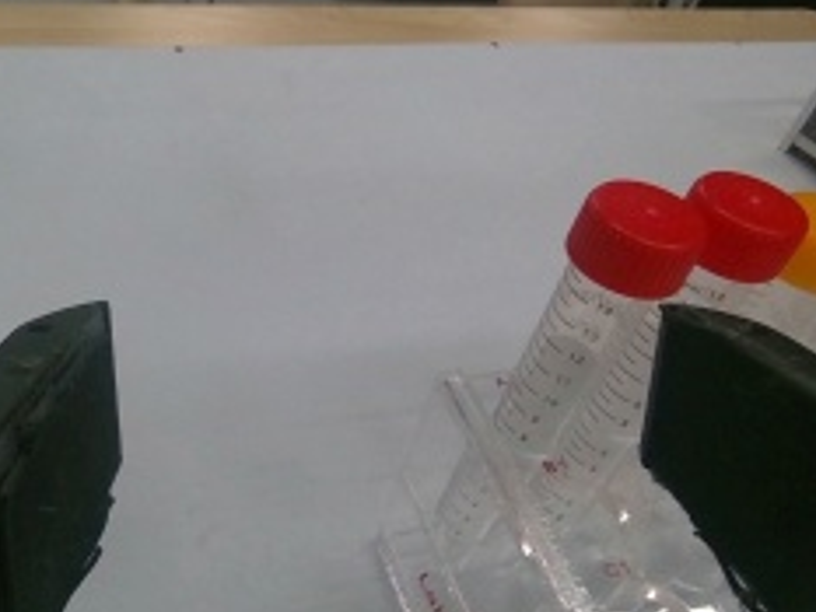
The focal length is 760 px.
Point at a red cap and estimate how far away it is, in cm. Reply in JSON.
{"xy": [635, 236], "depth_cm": 12.3}
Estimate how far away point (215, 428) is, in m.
0.242
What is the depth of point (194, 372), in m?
0.256
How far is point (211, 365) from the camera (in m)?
0.260
